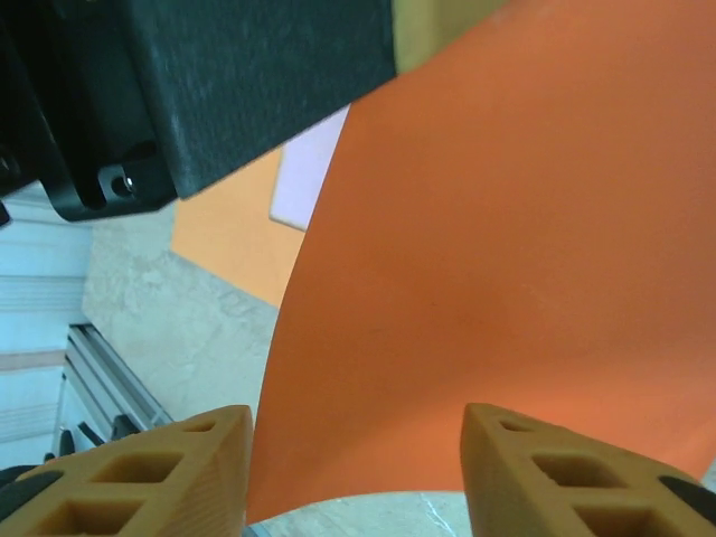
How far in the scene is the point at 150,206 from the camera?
6.8cm

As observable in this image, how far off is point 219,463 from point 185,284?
0.352m

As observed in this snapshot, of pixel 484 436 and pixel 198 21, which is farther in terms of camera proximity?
pixel 484 436

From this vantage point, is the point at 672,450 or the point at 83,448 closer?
the point at 672,450

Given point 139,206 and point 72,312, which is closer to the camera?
point 139,206

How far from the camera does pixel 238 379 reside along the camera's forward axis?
13.25 inches

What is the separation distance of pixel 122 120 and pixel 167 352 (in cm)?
39.4

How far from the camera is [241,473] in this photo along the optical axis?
8.6cm

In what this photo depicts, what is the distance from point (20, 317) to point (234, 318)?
421mm

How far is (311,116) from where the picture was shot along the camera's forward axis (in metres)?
0.058

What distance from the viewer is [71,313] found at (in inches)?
24.42

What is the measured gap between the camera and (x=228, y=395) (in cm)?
34.5

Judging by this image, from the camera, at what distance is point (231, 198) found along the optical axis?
1.153 feet

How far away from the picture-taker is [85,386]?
571mm

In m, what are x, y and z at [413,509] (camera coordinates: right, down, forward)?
(0.030, 0.127, 0.228)

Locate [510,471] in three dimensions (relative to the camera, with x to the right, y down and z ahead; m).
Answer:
(0.023, 0.031, 0.066)

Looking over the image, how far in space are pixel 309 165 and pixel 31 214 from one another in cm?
53.3

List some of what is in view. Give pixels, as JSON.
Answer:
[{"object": "thin bright orange paper sheet", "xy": [503, 281]}]
